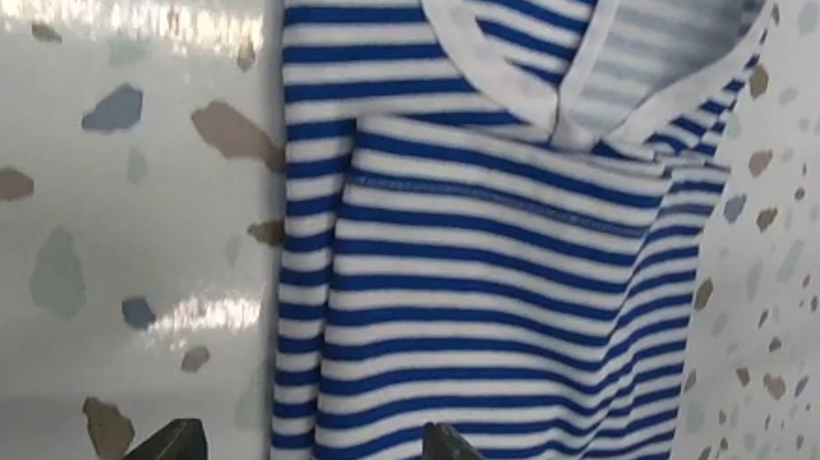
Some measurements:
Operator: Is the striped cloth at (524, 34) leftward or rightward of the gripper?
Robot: right
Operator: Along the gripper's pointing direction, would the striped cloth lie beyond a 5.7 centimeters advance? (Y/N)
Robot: Y
